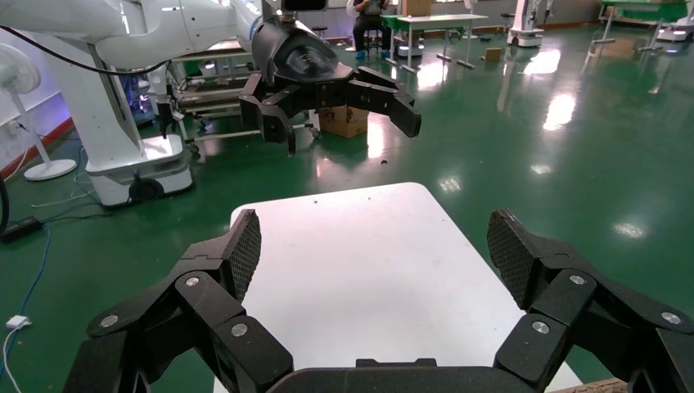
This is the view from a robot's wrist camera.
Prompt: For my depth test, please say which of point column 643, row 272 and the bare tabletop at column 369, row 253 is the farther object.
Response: That's point column 643, row 272.

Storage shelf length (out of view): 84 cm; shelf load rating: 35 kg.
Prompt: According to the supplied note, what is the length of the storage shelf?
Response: The storage shelf is stated to be 84 cm long.

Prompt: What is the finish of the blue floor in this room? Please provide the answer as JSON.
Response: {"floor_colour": "green", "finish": "glossy", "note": "The floor is green, not blue."}

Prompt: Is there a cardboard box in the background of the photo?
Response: Yes, there is.

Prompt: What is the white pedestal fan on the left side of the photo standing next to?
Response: The white pedestal fan is standing next to the base of a white robot.

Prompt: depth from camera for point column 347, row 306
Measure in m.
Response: About 0.71 m from the camera.

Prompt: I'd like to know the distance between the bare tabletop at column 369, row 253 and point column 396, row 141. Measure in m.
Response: 2.15 m

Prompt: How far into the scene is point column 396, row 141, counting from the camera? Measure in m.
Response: Looks like 2.87 m.

